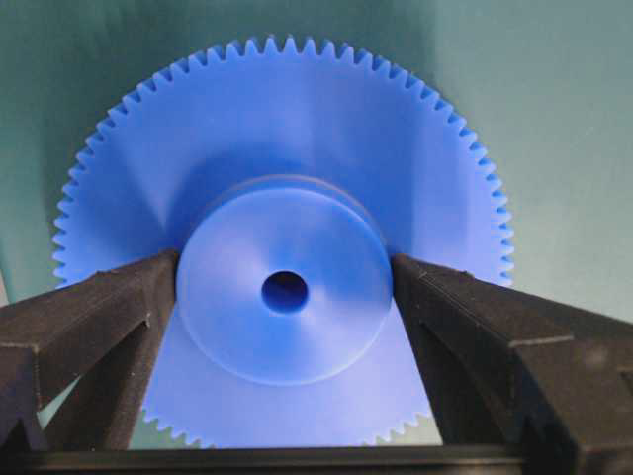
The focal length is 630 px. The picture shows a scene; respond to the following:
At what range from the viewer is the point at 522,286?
7.56 inches

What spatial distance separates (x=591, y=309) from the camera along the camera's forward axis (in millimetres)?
195

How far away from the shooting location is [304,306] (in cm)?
16.3

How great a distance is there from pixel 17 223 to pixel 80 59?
51mm

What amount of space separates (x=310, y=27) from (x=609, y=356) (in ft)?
0.36

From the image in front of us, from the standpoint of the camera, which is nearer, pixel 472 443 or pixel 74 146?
pixel 472 443

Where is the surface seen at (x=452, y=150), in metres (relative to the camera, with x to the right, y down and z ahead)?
(0.038, -0.021, 0.161)

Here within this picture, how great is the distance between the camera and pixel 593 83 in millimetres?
172

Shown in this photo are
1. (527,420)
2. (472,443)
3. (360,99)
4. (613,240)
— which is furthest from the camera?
(613,240)

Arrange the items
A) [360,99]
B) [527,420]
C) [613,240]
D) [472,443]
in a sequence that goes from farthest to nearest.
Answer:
[613,240] > [360,99] > [472,443] > [527,420]

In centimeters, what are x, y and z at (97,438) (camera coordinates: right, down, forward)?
(-4.1, 4.0, 12.3)

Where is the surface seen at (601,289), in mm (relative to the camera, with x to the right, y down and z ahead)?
(91, 17, 193)

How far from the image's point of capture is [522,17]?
0.17 metres

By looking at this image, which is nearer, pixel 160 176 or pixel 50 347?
pixel 50 347

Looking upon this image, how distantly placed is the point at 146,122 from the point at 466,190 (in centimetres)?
8.4

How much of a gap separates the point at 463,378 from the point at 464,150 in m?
0.06

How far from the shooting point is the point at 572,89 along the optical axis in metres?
0.17

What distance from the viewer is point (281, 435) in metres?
0.19

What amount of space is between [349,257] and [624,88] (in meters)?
0.09

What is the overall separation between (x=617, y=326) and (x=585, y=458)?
0.04 meters

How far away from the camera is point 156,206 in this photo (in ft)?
0.53

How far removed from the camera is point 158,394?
0.597ft
